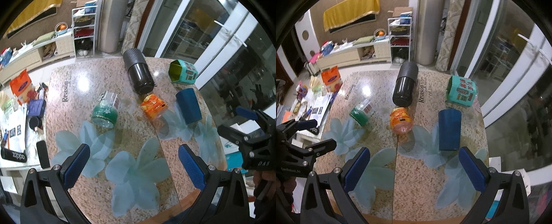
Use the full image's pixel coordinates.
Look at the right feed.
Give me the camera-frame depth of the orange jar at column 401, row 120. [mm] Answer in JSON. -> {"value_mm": 283}
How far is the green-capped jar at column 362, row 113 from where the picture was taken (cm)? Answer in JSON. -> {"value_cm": 29.7}
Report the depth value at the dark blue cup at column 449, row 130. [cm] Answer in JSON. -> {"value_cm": 28.4}
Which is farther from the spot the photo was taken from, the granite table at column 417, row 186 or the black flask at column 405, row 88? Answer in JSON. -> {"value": "black flask"}
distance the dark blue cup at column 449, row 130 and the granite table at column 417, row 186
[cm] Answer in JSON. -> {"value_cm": 18.9}
